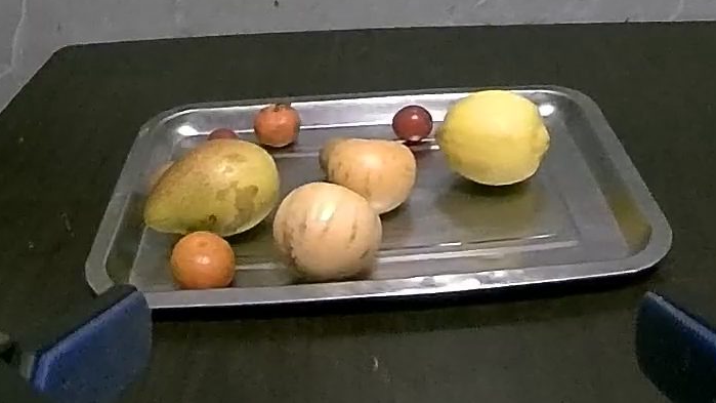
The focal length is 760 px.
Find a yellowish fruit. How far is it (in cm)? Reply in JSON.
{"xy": [491, 134], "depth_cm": 39.8}
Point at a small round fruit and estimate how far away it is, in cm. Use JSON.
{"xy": [201, 259], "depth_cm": 34.5}
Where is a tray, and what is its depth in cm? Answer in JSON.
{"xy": [588, 218], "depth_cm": 39.5}
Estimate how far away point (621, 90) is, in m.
0.52
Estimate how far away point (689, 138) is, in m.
0.46
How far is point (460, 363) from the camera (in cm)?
31.2
